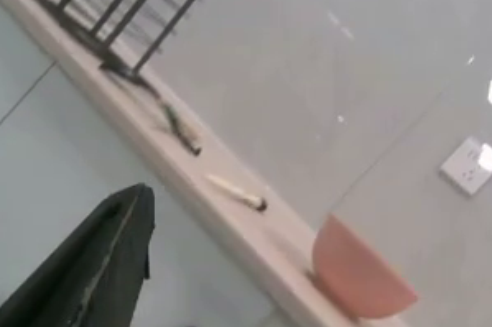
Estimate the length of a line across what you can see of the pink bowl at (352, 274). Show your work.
Real span ≈ 12.3 cm
Endpoints: (316, 238), (393, 315)
Apparent span = sqrt((393 - 316)^2 + (315 - 238)^2) = 109 px
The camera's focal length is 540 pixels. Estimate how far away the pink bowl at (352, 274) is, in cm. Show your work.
Depth = focal length * real span / apparent span = 540 * 12.3 / 109 = 60.9 cm
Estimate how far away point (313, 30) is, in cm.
118.9
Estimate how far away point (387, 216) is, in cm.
108.3
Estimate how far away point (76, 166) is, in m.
0.584
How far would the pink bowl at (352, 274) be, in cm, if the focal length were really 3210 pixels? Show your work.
Depth = focal length * real span / apparent span = 3210 * 12.3 / 109 = 362.2 cm
